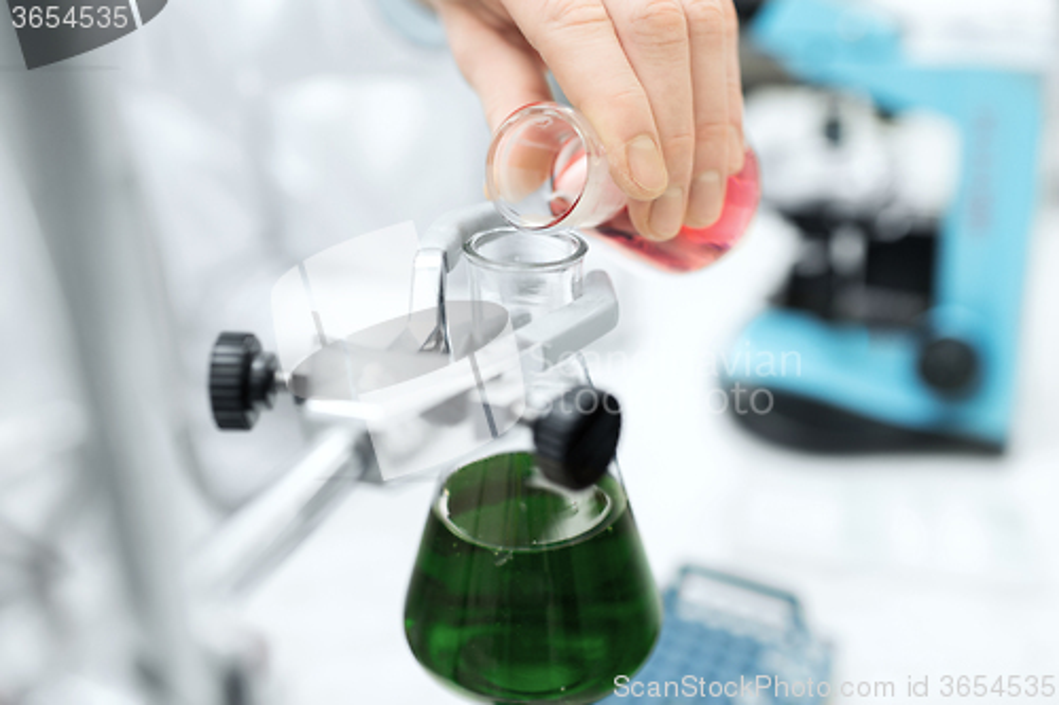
**Distance of the black adjustment knob at [579, 437] relative to the flask neck at [526, 269]? (in mm)**
49 mm

**Is the flask neck at [526, 269] small enough across to fit a 20 mm opening? True or false?**
false

**Guess how far the flask neck at [526, 269] is from the lens. (in mm)**
301 mm

**Is the black adjustment knob at [579, 437] small enough across to fit a 50 mm opening? True or false?**
true

**So how long's the erlenmeyer flask at [528, 534]? (in mm)**
143 mm

**Compute the depth of the black adjustment knob at [579, 437] in camera coordinates. (in mm)**
295 mm

